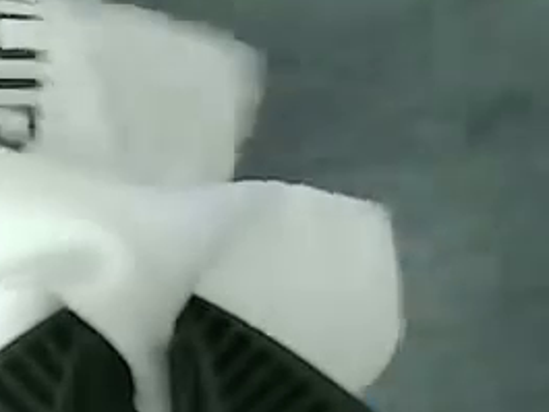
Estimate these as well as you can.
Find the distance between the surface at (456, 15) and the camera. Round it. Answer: The depth is 0.25 m.
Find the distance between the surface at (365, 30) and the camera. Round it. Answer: The depth is 0.25 m.
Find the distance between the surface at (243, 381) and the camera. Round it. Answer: The depth is 0.11 m.
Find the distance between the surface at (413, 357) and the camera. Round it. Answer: The depth is 0.25 m.
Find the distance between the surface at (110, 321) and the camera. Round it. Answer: The depth is 0.12 m.
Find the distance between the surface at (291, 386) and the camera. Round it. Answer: The depth is 0.11 m.
